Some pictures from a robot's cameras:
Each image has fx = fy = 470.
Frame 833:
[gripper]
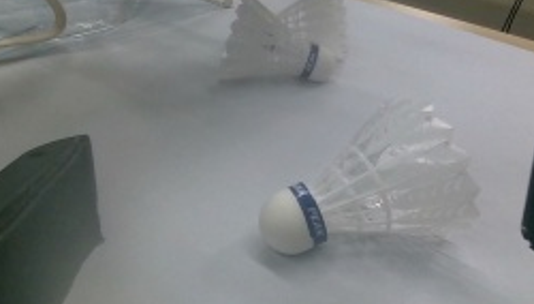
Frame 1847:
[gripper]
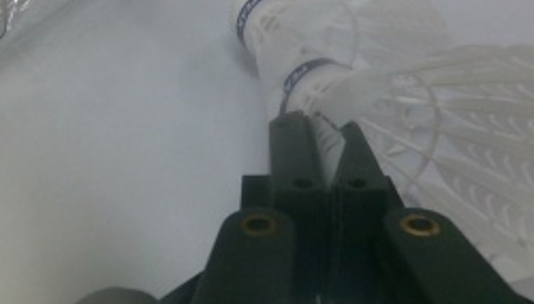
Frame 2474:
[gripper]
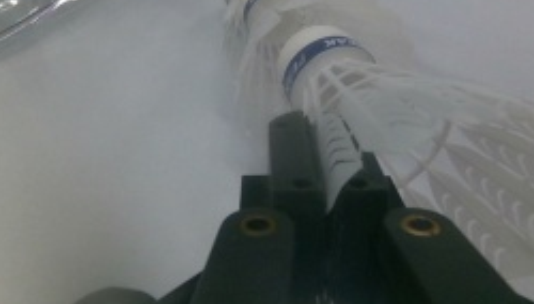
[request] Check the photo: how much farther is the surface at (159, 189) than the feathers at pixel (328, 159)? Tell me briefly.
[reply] Just about 8.8 cm.
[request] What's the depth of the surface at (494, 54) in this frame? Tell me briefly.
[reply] It's about 19.2 cm away.
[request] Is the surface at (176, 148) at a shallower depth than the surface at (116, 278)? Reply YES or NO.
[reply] NO.
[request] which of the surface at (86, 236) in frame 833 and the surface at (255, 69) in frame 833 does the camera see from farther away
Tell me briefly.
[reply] The surface at (255, 69) in frame 833 is the more distant one.
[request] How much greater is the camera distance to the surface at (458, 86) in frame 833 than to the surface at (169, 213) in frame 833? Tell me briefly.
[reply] Roughly 13.0 cm farther from the camera.
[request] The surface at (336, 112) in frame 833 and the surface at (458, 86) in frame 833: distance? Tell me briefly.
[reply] Straight line: 10.8 cm.
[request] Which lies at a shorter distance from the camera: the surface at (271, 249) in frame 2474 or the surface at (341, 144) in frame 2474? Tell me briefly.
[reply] Closer: the surface at (271, 249) in frame 2474
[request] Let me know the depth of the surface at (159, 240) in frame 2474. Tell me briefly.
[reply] About 16.6 cm from the camera.
